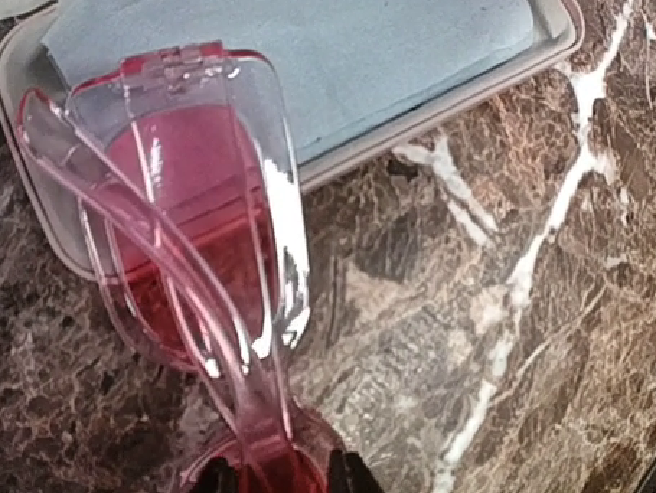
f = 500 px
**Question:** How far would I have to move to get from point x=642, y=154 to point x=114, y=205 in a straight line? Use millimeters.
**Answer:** Estimated: 168 mm.

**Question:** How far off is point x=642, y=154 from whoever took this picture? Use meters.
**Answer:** Estimated at 0.151 m.

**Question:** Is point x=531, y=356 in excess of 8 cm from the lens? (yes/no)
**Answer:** yes

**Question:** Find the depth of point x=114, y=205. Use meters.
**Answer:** Around 0.097 m.

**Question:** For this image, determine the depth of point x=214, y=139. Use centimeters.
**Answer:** About 10.1 cm.

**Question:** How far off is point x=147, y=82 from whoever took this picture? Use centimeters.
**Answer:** The camera is 9.4 cm from point x=147, y=82.

